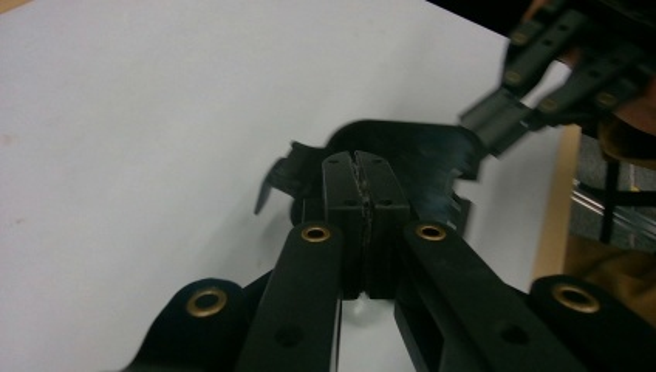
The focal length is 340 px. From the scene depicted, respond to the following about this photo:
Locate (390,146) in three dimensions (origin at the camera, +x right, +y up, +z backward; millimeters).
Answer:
(28, 18, -153)

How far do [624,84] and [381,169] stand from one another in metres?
0.129

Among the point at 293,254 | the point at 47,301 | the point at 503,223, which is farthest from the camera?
the point at 503,223

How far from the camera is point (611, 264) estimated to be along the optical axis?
0.331 meters

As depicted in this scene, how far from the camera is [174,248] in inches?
8.63

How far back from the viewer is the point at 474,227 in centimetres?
27.0

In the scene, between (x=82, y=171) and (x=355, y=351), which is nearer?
(x=355, y=351)

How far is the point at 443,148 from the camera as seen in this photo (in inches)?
5.81

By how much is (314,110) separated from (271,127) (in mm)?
45

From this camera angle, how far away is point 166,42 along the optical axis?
0.317 meters

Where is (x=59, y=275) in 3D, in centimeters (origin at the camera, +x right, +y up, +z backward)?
(-16.1, -5.3, -19.9)

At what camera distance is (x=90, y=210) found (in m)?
0.222

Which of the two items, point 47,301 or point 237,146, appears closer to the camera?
point 47,301

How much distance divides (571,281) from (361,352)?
0.562ft

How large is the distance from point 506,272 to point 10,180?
356mm

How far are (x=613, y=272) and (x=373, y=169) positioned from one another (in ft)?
1.151

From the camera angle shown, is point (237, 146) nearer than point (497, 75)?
Yes

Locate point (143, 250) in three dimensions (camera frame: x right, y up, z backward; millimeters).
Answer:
(-119, -41, -215)

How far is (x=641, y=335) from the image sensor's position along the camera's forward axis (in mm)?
50

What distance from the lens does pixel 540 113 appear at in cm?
15.6

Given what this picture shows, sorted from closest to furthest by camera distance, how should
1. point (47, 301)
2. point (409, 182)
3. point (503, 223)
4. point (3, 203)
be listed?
point (409, 182) < point (47, 301) < point (3, 203) < point (503, 223)

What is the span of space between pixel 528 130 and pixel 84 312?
260 mm

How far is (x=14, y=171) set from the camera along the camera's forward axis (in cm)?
22.7
